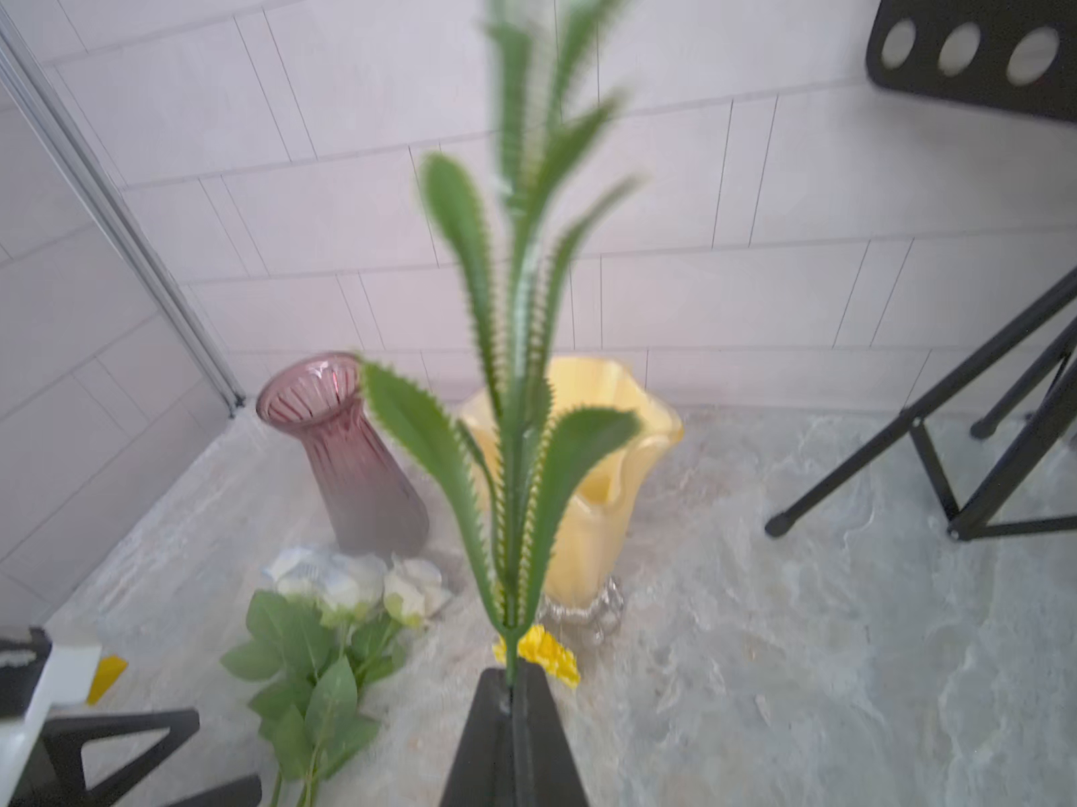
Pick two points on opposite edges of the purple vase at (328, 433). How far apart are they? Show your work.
Physical size: about 21.8 cm
Edges: (296, 363), (386, 557)
Size in pixels = sqrt((386 - 296)^2 + (557 - 363)^2) = 214 px
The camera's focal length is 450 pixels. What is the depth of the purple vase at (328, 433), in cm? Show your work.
Depth = focal length * physical size / size in pixels = 450 * 21.8 / 214 = 45.8 cm
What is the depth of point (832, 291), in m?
0.505
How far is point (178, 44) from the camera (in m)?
0.507
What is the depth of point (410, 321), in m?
0.678
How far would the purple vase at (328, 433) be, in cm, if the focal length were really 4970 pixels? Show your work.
Depth = focal length * physical size / size in pixels = 4970 * 21.8 / 214 = 506.3 cm
